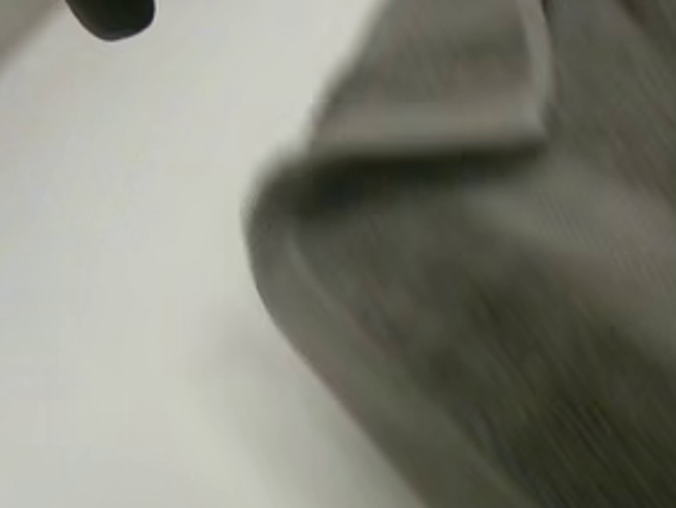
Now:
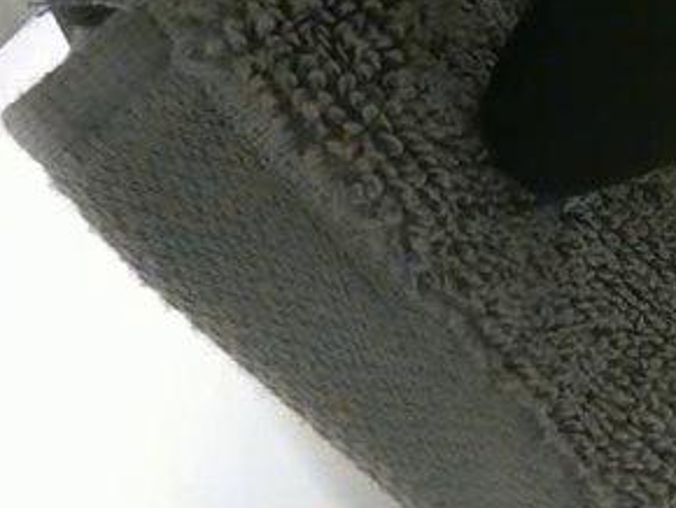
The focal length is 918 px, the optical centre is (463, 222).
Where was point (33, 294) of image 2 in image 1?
out of view
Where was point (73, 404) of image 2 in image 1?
out of view
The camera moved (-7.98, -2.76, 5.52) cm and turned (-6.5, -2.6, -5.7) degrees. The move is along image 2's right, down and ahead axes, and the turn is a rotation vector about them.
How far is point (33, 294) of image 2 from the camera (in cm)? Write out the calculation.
In image 1: out of view, so can't triangulate
Depth ≈ 40.8 cm
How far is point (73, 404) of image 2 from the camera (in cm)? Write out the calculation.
In image 1: out of view, so can't triangulate
Depth ≈ 35.0 cm
